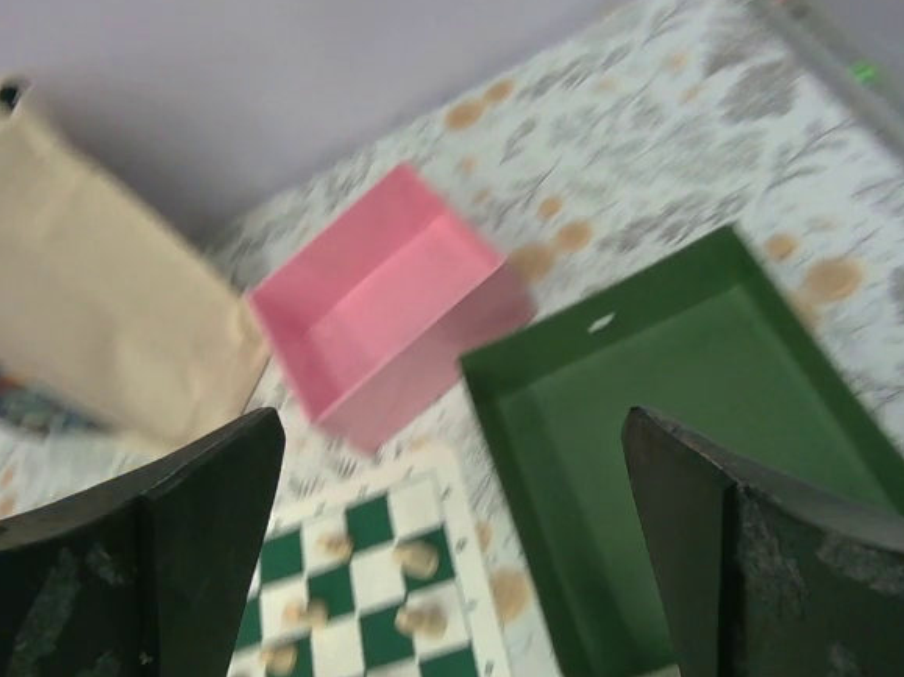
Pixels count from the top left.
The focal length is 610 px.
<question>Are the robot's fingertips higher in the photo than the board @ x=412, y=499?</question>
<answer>yes</answer>
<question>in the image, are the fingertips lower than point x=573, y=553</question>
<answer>no</answer>
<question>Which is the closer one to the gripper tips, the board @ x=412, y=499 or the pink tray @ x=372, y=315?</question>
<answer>the board</answer>
